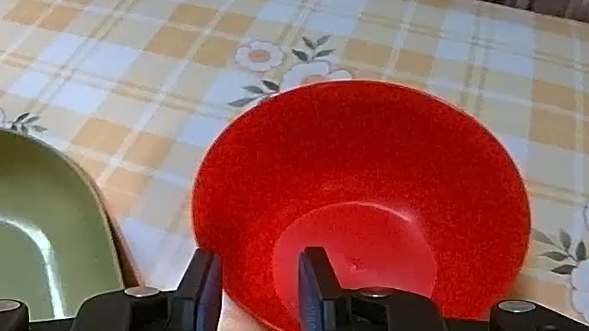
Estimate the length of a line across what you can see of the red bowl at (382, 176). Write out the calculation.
Physical size ~ 12.2 cm
Edge pixels: (193, 223), (524, 186)
Size in the image = sqrt((524 - 193)**2 + (223 - 186)**2) = 333 px
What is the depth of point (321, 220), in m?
0.269
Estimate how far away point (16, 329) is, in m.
0.081
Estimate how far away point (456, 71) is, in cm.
34.8
